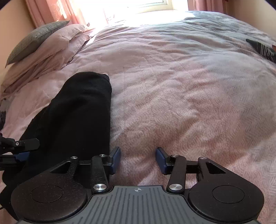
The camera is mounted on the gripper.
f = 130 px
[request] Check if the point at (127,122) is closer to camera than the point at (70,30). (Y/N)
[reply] Y
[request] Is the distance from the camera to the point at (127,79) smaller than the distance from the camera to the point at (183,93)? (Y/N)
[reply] N
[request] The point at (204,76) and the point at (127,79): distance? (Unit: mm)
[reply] around 162 millimeters
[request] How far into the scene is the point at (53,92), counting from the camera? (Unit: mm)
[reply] around 369 millimeters
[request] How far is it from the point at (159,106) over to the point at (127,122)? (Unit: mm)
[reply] around 56 millimeters
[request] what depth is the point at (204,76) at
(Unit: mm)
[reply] around 204 millimeters
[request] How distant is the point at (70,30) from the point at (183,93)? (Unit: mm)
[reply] around 731 millimeters
